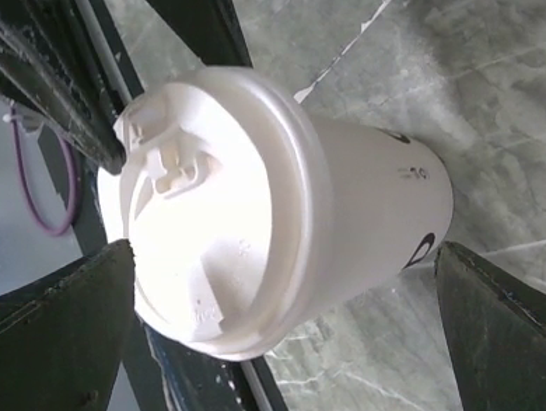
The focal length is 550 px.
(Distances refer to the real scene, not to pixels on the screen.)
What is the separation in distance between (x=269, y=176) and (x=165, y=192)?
3.8 cm

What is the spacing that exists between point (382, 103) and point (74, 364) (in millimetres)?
192

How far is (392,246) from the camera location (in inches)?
7.49

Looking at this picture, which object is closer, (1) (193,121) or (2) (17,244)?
(1) (193,121)

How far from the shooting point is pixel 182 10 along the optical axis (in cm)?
17.7

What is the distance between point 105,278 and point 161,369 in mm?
301

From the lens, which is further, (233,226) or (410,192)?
(410,192)

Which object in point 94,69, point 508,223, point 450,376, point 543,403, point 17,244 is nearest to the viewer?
point 543,403

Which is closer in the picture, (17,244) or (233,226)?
(233,226)

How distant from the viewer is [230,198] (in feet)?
0.497

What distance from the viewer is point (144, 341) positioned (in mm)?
424

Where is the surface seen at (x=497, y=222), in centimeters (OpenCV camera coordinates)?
(9.4, 0.7, 22.5)

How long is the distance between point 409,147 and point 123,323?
0.433 feet

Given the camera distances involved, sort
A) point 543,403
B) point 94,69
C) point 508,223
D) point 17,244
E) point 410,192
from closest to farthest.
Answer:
1. point 543,403
2. point 410,192
3. point 508,223
4. point 94,69
5. point 17,244

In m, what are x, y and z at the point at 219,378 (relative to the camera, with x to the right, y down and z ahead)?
(-0.035, 0.113, 0.367)

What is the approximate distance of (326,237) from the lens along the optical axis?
0.149 metres

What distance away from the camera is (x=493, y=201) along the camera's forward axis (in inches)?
8.86

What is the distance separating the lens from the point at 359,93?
27.0 cm

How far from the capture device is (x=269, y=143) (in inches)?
5.70

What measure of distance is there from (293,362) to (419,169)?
0.155m

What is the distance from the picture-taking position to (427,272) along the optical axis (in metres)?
0.251

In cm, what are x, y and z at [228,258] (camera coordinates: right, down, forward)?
(-1.2, 1.4, 15.2)

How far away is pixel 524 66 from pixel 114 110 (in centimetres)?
32.4
